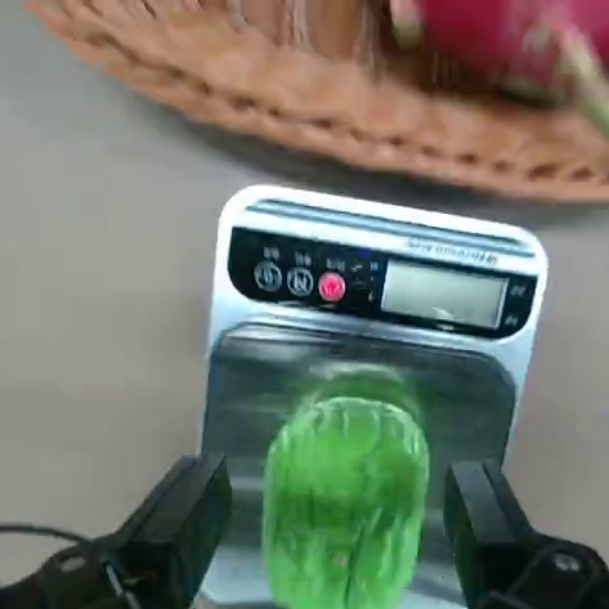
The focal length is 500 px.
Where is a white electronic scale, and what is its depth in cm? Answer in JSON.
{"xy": [379, 213], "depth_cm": 22.3}
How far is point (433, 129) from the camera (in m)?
0.18
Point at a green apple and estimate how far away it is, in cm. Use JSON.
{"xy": [345, 502], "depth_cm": 15.8}
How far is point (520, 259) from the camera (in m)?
0.22
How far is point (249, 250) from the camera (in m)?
0.22
